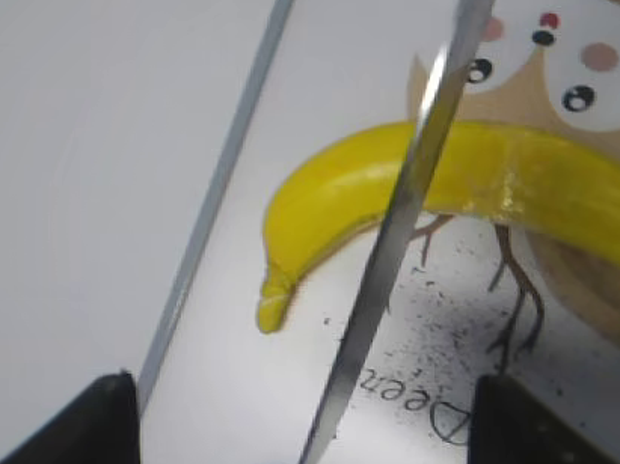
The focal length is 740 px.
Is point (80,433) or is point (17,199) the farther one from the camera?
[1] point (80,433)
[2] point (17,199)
2
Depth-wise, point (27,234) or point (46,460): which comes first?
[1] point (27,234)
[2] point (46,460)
2
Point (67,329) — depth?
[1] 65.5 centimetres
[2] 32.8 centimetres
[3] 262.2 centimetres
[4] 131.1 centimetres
2
